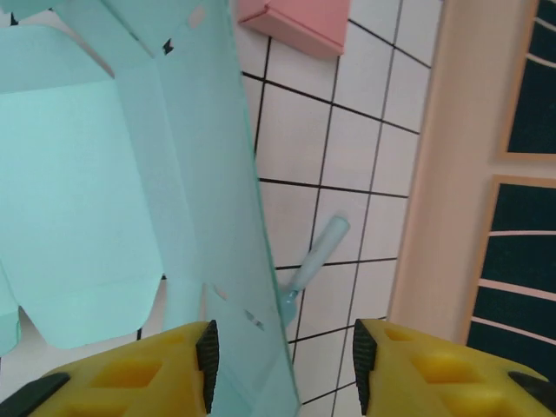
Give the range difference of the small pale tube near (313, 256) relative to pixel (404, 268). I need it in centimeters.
-15.5 cm.
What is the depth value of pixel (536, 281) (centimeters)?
44.1 cm.
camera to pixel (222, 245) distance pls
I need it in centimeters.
19.2 cm.
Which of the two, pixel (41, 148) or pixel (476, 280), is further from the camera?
Pixel (476, 280).
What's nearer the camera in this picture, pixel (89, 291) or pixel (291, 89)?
Pixel (89, 291).
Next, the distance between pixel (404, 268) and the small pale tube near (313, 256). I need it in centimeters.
23.2 cm.
